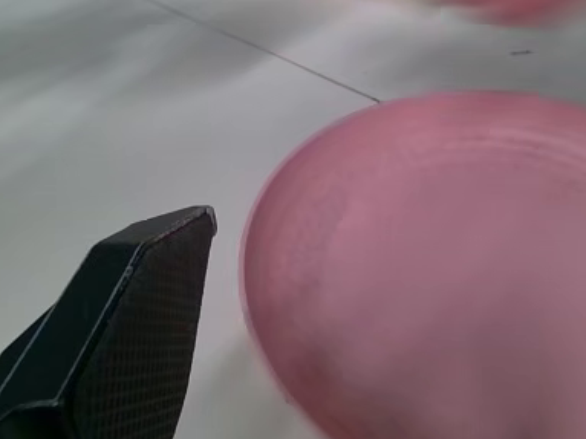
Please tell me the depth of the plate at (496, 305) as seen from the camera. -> about 21.6 centimeters
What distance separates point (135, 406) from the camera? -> about 7.3 centimeters
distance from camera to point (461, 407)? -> about 18.6 centimeters
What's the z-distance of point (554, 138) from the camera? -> about 27.5 centimeters
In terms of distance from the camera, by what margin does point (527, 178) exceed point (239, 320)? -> about 3.6 centimeters
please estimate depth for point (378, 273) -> about 22.8 centimeters
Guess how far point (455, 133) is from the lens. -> about 27.6 centimeters
